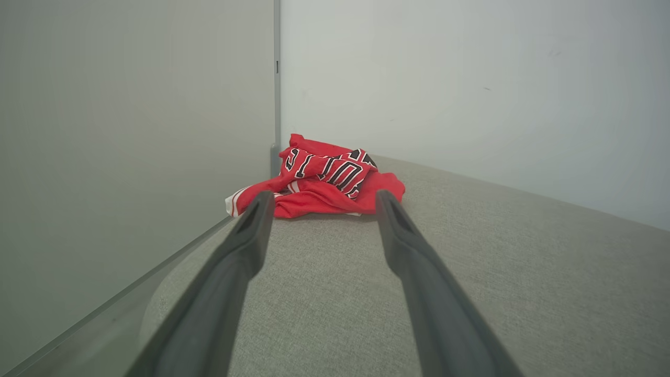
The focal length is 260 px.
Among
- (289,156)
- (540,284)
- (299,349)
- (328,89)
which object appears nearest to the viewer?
(299,349)

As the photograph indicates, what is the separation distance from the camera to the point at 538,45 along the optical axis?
52.0 cm

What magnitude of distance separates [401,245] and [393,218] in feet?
0.040

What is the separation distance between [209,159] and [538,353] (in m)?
0.735

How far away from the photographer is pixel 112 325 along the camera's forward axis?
0.555 m

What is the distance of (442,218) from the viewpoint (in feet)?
1.180

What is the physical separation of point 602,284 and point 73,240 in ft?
2.635

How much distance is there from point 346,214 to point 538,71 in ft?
1.784

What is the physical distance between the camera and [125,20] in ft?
1.423

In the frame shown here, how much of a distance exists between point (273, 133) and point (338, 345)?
790 mm

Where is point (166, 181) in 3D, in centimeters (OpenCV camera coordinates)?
(-39.3, 0.4, 59.7)

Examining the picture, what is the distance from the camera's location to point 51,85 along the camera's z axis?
0.369m

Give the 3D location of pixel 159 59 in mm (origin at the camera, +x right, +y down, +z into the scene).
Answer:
(-350, -245, 505)

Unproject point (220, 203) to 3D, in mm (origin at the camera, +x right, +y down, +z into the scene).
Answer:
(-342, 72, 777)

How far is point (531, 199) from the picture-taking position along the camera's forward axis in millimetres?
437

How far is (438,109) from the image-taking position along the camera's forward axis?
660 mm

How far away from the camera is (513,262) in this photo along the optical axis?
0.949 ft

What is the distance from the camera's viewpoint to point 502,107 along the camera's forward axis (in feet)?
1.940

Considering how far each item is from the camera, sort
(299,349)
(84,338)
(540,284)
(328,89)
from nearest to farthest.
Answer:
(299,349) → (540,284) → (84,338) → (328,89)

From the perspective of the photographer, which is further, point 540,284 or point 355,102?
point 355,102

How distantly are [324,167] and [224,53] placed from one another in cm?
48.8

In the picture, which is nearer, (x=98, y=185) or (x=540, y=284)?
(x=540, y=284)

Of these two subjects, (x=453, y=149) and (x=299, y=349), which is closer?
(x=299, y=349)
